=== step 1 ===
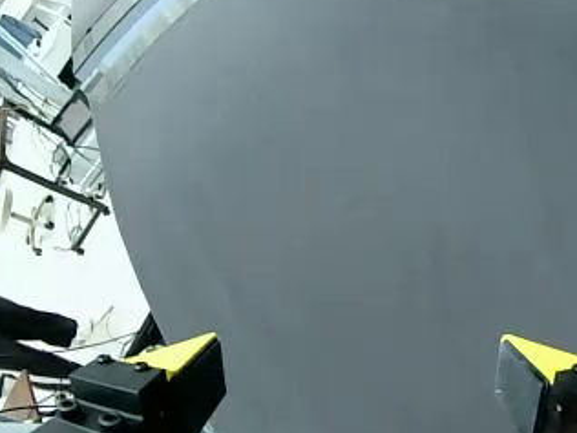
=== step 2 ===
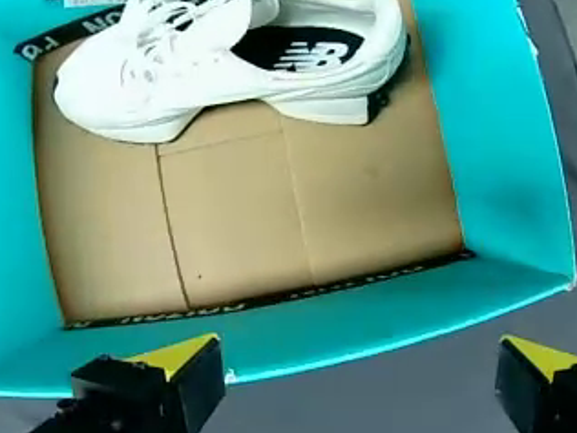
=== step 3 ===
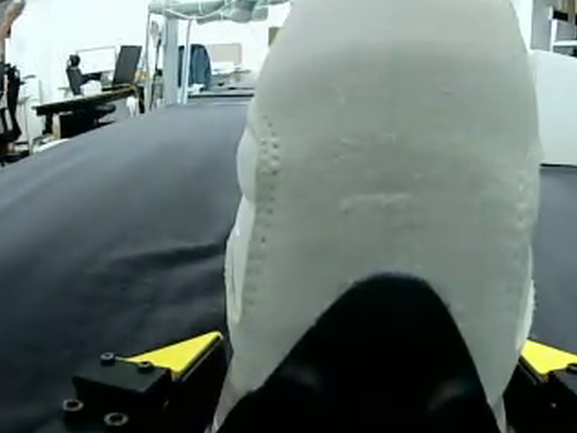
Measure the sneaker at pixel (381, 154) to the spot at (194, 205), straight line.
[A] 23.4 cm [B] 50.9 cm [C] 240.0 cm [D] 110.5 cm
[A] 23.4 cm
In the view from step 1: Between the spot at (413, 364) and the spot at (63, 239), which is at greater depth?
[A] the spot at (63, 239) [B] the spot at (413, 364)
[A] the spot at (63, 239)
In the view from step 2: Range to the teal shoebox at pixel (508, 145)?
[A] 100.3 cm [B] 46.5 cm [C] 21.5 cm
[C] 21.5 cm
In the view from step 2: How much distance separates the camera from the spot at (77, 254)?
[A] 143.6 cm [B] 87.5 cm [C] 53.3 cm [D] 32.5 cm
[D] 32.5 cm
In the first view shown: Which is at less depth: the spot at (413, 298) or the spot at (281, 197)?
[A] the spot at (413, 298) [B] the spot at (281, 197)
[A] the spot at (413, 298)
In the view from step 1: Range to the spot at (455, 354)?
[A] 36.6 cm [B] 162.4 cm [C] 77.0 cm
[A] 36.6 cm
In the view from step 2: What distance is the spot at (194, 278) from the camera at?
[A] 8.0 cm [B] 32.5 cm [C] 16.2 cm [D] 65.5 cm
[B] 32.5 cm
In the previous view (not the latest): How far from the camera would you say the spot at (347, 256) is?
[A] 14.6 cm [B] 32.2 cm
[B] 32.2 cm
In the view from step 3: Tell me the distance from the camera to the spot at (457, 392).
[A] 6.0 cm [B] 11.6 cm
[A] 6.0 cm
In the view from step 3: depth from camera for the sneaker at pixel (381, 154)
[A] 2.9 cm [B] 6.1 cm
[B] 6.1 cm
